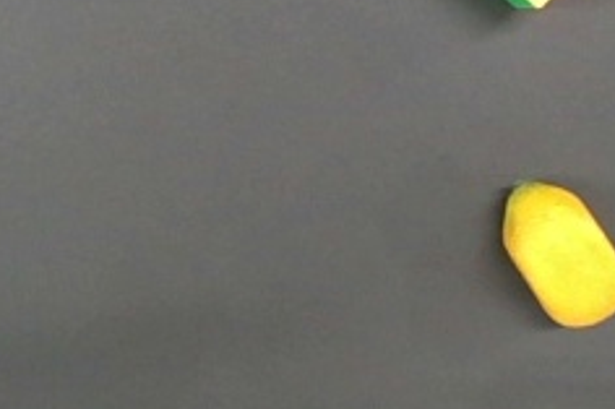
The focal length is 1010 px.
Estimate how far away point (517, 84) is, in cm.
53.4
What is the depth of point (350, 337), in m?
0.560
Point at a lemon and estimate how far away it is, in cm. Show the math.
Location: (577, 277)
Opposite edges: (519, 186), (606, 320)
Size in pixels = √((606 - 519)² + (320 - 186)²) = 160 px
True size ≈ 8.1 cm
Distance = focal length · true size / size in pixels = 1010 · 8.1 / 160 = 51.1 cm
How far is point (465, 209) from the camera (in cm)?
54.7
